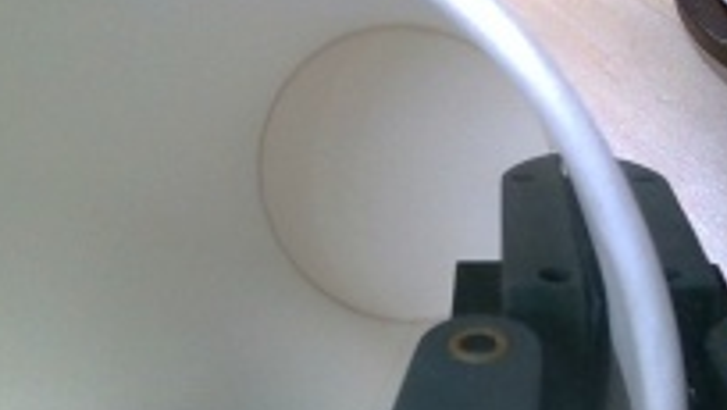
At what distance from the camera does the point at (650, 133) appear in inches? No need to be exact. 8 in
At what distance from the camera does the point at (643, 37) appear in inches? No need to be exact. 8 in
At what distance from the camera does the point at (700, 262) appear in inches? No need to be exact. 3 in
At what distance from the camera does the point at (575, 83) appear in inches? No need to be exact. 9 in
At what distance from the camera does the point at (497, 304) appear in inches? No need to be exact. 3 in
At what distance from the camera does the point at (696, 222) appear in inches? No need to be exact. 7 in
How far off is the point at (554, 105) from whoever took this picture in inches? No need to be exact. 3 in
